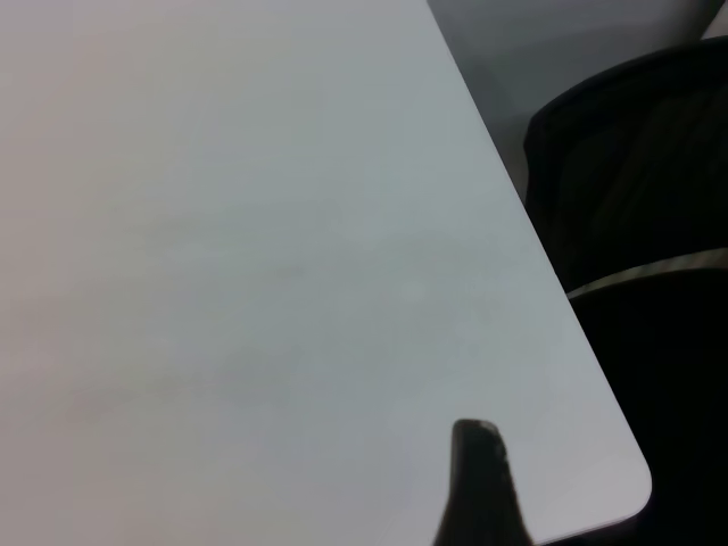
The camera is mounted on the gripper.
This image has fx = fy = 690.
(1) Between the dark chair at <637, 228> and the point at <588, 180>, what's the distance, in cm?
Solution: 9.7cm.
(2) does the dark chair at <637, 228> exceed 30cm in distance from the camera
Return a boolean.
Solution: True
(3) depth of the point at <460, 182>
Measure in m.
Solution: 0.608m.
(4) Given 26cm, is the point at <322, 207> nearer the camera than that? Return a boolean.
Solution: False
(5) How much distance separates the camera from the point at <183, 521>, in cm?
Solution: 44.3cm.
